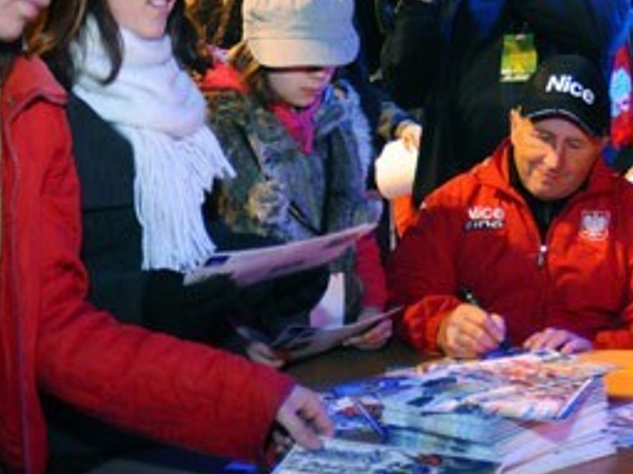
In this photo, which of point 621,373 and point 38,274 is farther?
point 621,373

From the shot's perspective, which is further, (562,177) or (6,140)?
(562,177)

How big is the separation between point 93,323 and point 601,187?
5.54ft

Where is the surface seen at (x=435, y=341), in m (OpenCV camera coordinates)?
(0.27, 0.24, 2.93)

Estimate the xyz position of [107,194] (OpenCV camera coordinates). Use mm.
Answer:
(-350, -71, 2271)

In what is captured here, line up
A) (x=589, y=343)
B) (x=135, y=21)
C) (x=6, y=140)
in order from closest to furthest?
(x=6, y=140), (x=135, y=21), (x=589, y=343)

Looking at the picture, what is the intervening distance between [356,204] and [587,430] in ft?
4.37

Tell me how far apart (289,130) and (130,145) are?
3.07 feet

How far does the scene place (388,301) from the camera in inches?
129

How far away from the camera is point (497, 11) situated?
3912 millimetres

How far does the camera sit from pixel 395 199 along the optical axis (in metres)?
4.47

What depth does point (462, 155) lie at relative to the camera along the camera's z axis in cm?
396

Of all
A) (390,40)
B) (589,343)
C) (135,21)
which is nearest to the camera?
(135,21)

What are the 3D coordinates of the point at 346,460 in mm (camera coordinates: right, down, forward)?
(46, 339, 1970)

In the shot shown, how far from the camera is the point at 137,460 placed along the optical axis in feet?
7.40

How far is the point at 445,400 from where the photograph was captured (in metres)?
2.15

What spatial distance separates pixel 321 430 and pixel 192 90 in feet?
2.78

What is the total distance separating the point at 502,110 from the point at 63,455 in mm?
2032

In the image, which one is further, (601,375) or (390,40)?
(390,40)

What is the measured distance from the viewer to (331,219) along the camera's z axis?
3312 mm

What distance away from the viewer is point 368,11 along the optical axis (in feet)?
23.7

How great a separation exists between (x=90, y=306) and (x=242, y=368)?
0.25 m

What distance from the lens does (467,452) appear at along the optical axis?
2004 mm
